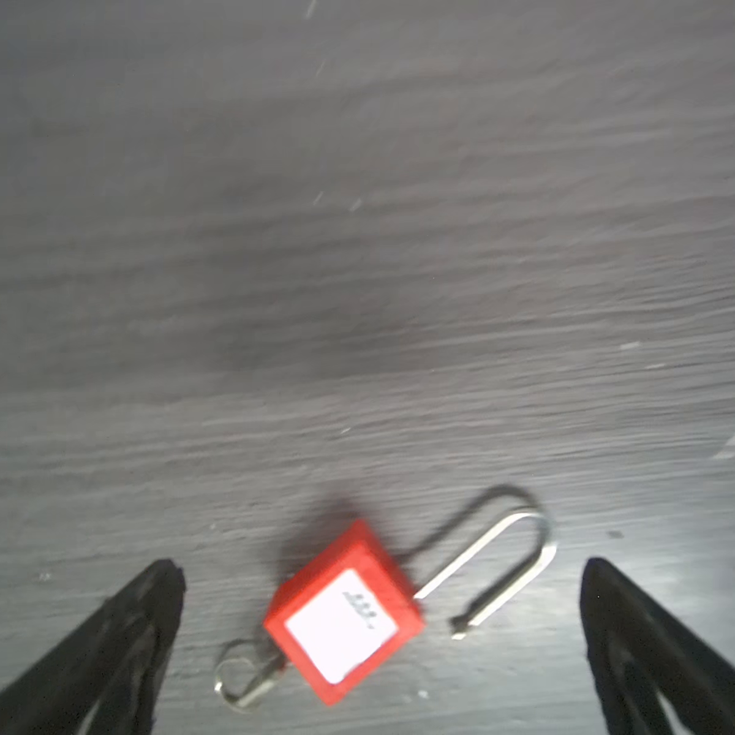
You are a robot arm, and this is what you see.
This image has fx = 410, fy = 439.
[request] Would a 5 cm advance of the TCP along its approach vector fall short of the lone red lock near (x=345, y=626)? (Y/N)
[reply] N
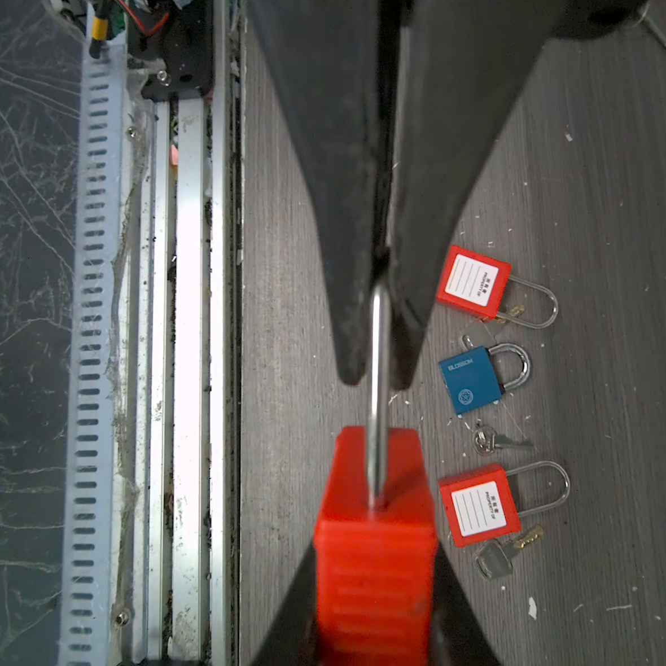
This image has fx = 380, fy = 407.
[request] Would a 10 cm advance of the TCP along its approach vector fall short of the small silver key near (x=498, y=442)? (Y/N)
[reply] Y
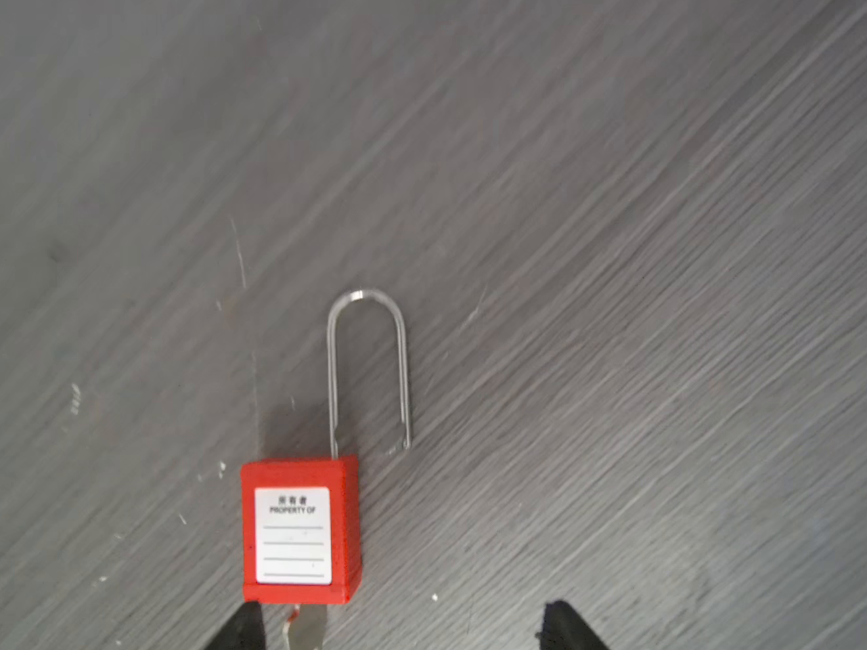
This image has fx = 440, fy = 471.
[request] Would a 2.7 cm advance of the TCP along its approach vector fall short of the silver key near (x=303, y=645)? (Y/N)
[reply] Y
